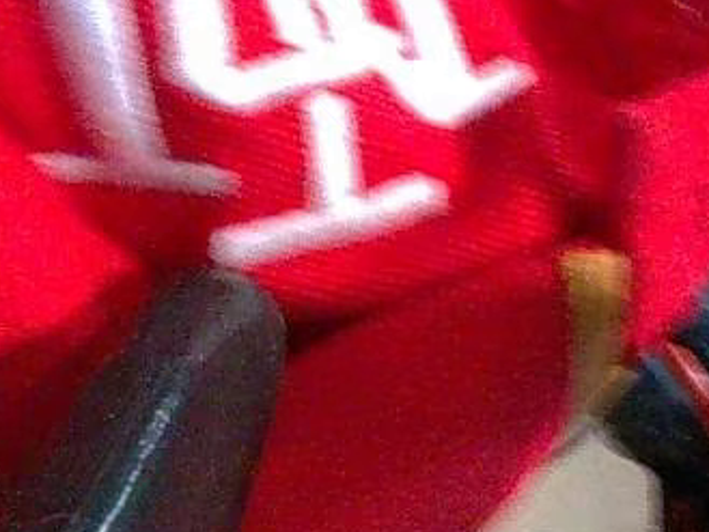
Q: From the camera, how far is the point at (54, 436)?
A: 0.078 m.
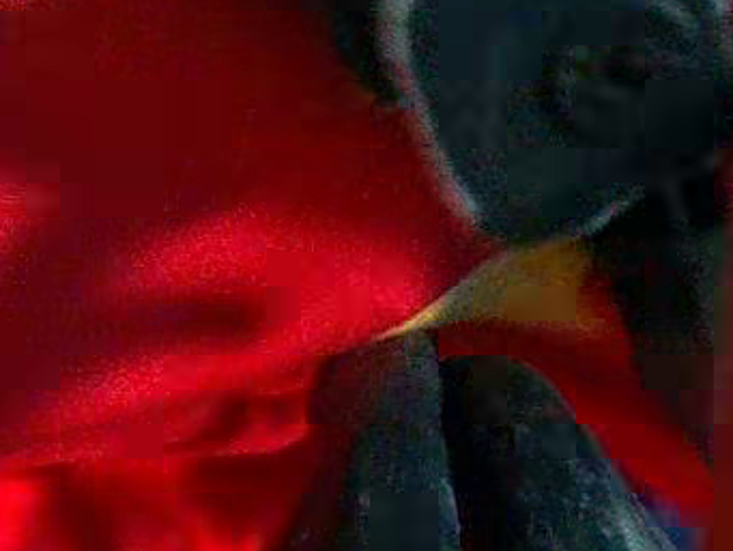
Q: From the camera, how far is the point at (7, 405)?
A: 0.092 m.
